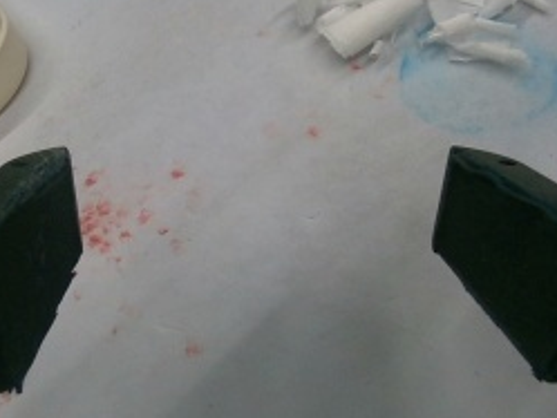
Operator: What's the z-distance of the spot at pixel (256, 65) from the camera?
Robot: The camera is 17.4 centimeters from the spot at pixel (256, 65).
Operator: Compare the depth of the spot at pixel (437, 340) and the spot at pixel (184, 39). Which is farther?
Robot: Farther: the spot at pixel (184, 39)
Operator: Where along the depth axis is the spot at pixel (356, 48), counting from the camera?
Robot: Estimated at 16.8 centimeters.
